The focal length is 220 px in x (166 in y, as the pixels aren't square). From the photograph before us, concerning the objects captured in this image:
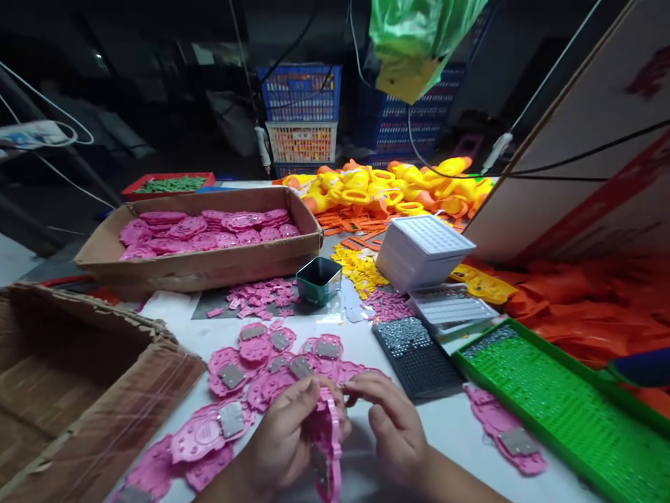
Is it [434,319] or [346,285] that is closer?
[434,319]

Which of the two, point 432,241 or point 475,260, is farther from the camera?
point 475,260

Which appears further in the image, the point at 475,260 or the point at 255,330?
the point at 475,260

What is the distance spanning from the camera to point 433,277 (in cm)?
43.5

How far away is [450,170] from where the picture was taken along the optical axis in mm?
730

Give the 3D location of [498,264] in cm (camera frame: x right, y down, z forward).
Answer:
(41.7, 4.3, 59.7)

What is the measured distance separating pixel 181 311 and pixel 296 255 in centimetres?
27.1

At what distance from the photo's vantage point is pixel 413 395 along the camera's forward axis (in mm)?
324

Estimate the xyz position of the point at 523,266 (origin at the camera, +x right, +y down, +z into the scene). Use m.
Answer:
(0.466, 0.049, 0.583)

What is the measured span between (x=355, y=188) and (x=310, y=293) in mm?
448

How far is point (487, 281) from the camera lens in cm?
51.4

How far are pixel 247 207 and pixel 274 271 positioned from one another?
0.304 metres

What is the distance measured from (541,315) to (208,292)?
67.3 cm

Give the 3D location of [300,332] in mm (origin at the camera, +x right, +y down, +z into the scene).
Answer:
(-64, 196, 406)

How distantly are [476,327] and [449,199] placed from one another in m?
0.513

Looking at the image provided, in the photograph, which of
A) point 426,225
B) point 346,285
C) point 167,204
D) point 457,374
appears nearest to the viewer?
point 457,374

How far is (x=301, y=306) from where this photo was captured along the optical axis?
451 millimetres

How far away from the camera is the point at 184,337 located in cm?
38.9

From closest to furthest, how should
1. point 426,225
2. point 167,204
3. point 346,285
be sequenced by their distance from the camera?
point 426,225 → point 346,285 → point 167,204

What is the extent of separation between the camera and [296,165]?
6.555ft

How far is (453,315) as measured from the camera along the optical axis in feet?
1.385

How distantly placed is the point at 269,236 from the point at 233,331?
12.00 inches

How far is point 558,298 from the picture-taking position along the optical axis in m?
0.483
